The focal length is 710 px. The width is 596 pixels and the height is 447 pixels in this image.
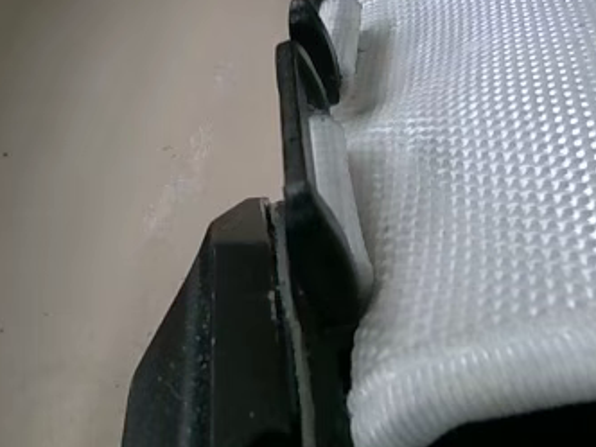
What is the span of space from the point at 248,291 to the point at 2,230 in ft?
0.371

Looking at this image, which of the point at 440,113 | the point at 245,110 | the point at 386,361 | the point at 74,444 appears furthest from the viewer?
the point at 245,110

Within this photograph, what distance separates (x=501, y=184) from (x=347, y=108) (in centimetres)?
2.6

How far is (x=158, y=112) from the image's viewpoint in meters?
0.172

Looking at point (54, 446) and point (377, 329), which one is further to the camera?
point (54, 446)

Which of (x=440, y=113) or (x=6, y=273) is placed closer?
(x=440, y=113)

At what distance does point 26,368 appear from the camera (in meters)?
0.138

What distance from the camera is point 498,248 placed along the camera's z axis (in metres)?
0.067

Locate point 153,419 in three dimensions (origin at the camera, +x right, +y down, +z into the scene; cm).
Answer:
(-1.3, 1.7, 6.2)

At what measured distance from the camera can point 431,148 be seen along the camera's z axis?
0.079 m

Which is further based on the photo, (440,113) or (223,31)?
(223,31)

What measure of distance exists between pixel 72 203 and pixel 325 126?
0.100m

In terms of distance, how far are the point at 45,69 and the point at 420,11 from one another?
122mm

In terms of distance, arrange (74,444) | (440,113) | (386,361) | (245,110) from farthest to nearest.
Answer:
(245,110) → (74,444) → (440,113) → (386,361)

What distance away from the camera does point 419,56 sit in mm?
95

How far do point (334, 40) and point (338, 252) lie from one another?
0.036 m

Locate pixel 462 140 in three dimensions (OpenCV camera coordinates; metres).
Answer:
(0.018, -0.009, 0.078)

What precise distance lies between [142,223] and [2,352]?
0.039 meters

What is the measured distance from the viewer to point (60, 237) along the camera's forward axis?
0.155m

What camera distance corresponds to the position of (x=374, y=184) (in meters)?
0.077

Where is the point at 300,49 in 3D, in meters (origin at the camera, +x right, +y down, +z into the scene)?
(0.000, -0.021, 0.083)

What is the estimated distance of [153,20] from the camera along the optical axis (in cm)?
19.1

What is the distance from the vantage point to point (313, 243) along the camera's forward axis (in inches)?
2.57
